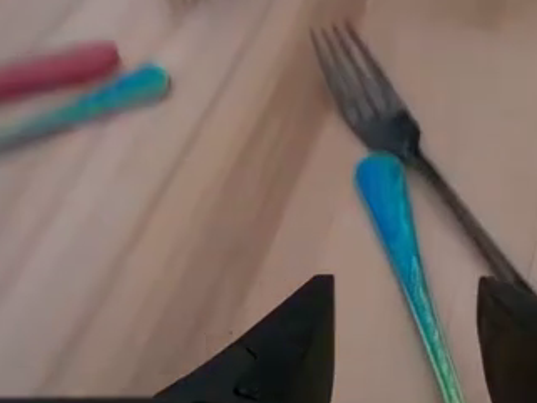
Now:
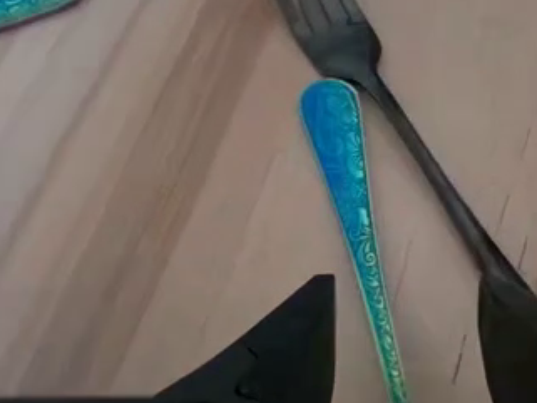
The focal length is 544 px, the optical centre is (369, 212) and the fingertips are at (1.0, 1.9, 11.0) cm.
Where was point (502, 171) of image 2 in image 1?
[529, 224]
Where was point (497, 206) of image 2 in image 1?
[527, 254]
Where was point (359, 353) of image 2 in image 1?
[419, 379]
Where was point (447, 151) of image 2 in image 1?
[484, 209]
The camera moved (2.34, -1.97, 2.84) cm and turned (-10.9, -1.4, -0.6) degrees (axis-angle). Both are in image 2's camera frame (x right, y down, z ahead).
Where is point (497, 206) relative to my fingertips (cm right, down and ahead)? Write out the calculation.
Match in image 1: (527, 254)
Lens distortion: small
Without the rotation = (527, 254) rotated by (10.9, 1.4, 0.6) degrees = (542, 152)
Shift in y = 152 - 206 = -54 px
Pixels from centre = 152 - 212 = -60 px
Depth = (focal length * move down - pixels from centre * move ahead) / shift = (544 * (-1.97) - (-60) * 2.84) / (-54) = (-1071.68 - (-170.4)) / (-54) = -901.28 / (-54) = 16.7 cm
Right of the camera = (x - centre x) * depth / focal length = (497 - 369) * 16.7 / 544 = 3.9 cm
Down from the camera = (y - centre y) * depth / focal length = (206 - 212) * 16.7 / 544 = -0.2 cm
From the fingertips = (right, down, depth) - fingertips = (3.9, -0.2, 16.7) - (1.0, 1.9, 11.0) = (2.9, -2.1, 5.7) cm
Is that point where the fingertips would close? no
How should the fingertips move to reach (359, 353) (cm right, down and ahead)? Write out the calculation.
Match in image 1: (419, 379)
Lens distortion: small
Without the rotation = (419, 379) rotated by (10.9, 1.4, 0.6) degrees = (429, 272)
Shift in y = 272 - 353 = -81 px
Pixels from centre = 272 - 212 = 60 px
Depth = (focal length * move down - pixels from centre * move ahead) / shift = (544 * (-1.97) - 60 * 2.84) / (-81) = (-1071.68 - 170.4) / (-81) = -1242.08 / (-81) = 15.3 cm
Right of the camera = (x - centre x) * depth / focal length = (359 - 369) * 15.3 / 544 = -0.3 cm
Down from the camera = (y - centre y) * depth / focal length = (353 - 212) * 15.3 / 544 = 4.0 cm
From the fingertips = (right, down, depth) - fingertips = (-0.3, 4.0, 15.3) - (1.0, 1.9, 11.0) = (-1.3, 2.1, 4.3) cm
Is that point where the fingertips would close? no
